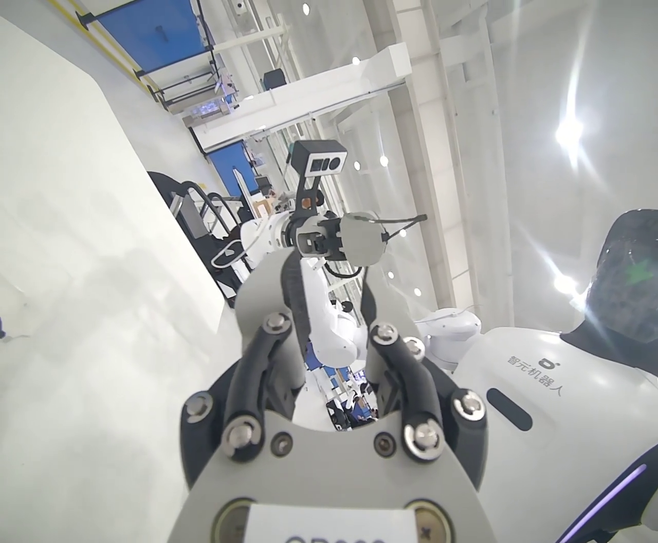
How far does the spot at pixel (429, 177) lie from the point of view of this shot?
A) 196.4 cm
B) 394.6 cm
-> B)
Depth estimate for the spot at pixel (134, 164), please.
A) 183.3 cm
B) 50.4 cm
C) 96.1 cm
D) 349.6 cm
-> B)
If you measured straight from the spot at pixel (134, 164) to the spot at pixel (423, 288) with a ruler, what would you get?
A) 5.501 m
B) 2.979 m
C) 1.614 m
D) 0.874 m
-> A)
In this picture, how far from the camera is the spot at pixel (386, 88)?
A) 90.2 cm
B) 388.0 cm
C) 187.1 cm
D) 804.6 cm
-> B)
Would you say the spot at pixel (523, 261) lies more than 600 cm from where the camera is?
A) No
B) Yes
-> A)
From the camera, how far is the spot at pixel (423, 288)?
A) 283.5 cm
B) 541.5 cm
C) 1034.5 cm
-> B)
